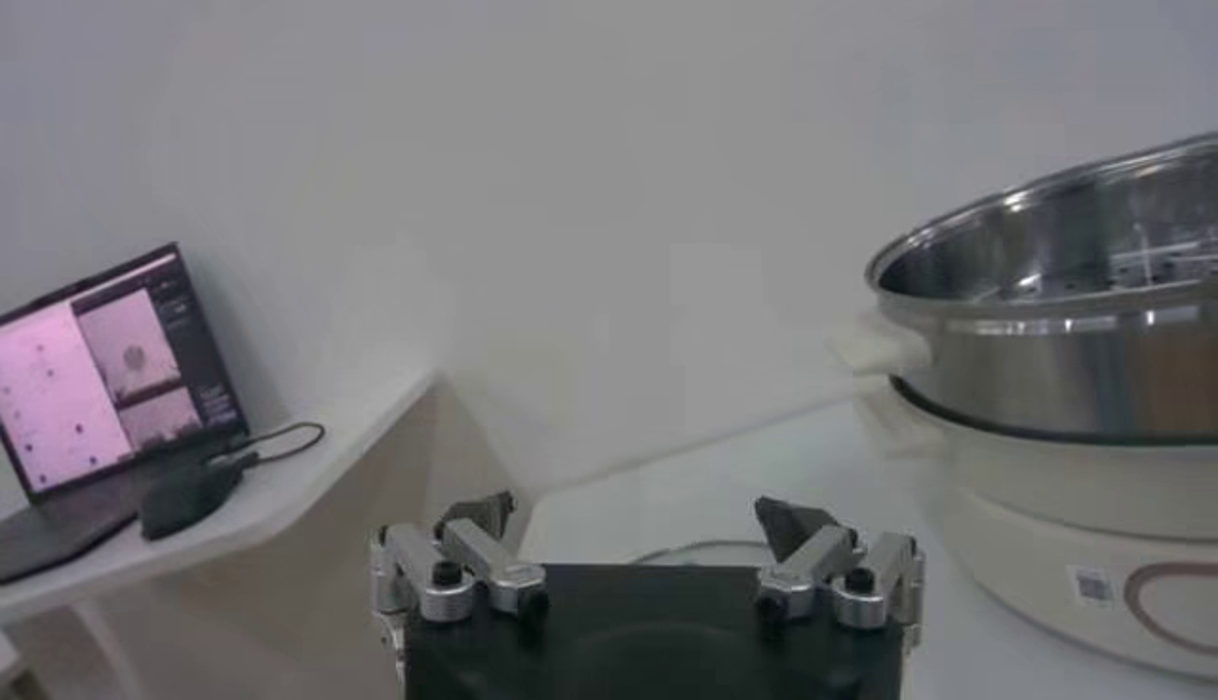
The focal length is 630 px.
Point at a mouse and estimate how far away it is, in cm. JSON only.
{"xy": [187, 495], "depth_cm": 51.6}
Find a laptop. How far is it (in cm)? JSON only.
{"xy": [120, 408], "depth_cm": 77.5}
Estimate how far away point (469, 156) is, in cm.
70.5
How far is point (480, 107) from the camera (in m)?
0.688
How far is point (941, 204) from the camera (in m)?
0.677
